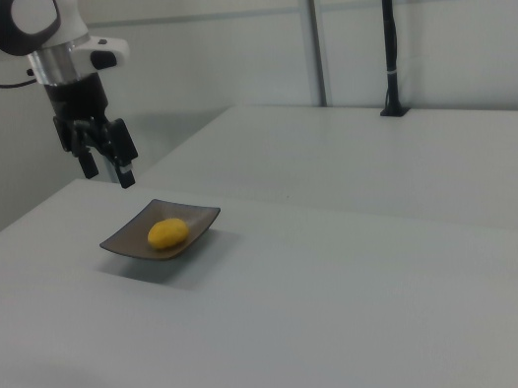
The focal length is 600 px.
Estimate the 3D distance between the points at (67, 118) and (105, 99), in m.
0.061
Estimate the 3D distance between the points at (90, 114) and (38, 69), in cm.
8.6
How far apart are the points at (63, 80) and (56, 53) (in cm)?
3.5
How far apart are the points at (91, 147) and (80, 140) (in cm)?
2.1
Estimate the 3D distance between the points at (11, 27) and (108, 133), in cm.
19.1
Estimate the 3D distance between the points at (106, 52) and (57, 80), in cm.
7.5
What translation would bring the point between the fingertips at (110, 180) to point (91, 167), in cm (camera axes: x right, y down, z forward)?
-3.6, -2.2, 1.9
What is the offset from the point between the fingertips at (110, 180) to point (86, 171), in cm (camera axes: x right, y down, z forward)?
-4.2, -1.5, 1.4
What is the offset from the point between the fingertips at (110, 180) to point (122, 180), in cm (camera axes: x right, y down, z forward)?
2.9, 0.4, -4.3
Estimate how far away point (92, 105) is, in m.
0.828
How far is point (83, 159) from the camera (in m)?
0.927
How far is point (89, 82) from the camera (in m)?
0.818
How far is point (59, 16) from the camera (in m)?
0.757
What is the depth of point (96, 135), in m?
0.854
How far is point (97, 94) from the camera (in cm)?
83.1
